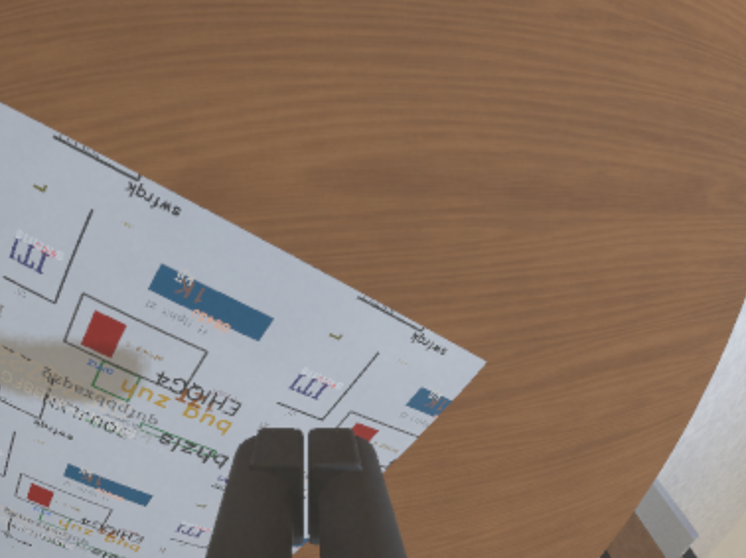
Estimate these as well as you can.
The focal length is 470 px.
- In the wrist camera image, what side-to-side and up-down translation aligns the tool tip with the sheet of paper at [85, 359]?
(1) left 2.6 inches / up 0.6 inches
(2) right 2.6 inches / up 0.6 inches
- 1
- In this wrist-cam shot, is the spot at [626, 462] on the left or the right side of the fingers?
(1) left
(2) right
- 2
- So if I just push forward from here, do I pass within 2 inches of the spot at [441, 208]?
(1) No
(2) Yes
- 1
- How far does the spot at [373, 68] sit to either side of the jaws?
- right 0.7 inches
